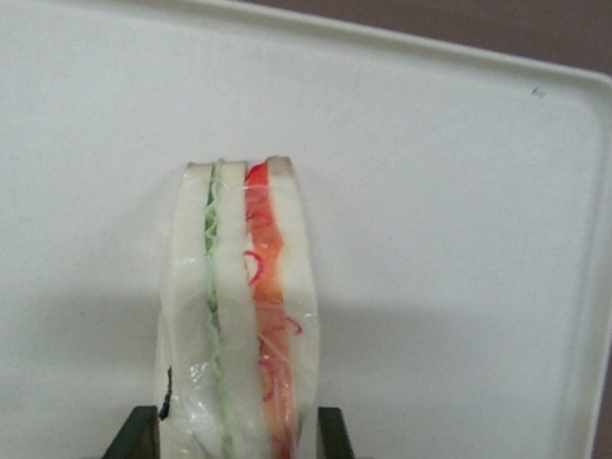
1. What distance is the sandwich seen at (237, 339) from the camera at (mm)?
156
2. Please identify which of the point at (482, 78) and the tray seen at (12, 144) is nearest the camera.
tray seen at (12, 144)
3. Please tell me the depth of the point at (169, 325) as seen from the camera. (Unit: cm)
16.3
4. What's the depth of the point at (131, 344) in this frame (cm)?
21.8
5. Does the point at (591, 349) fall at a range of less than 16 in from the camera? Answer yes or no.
Yes.
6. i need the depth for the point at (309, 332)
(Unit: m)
0.162
